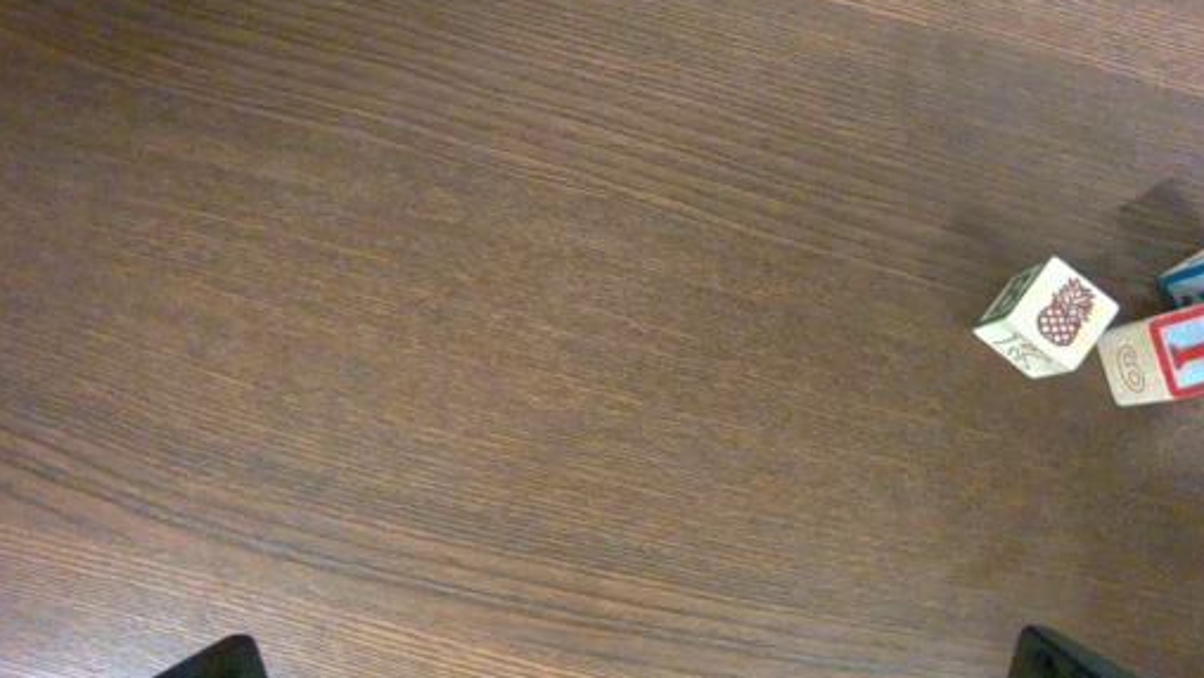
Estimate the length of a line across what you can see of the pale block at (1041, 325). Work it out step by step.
Real size ≈ 3.9 cm
Endpoints: (1013, 364), (1080, 275)
Size in the image = √((1080 − 1013)² + (364 − 275)²) = 111 px
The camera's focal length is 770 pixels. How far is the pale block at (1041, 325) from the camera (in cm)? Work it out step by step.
Distance from the camera = focal length × real size / size in the image = 770 × 3.9 / 111 = 27.1 cm
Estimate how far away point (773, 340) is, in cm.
30.0
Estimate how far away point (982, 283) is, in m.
0.305
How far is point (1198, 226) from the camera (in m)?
0.310
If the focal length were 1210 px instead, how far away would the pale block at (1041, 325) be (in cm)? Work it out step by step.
Distance from the camera = focal length × real size / size in the image = 1210 × 3.9 / 111 = 42.5 cm
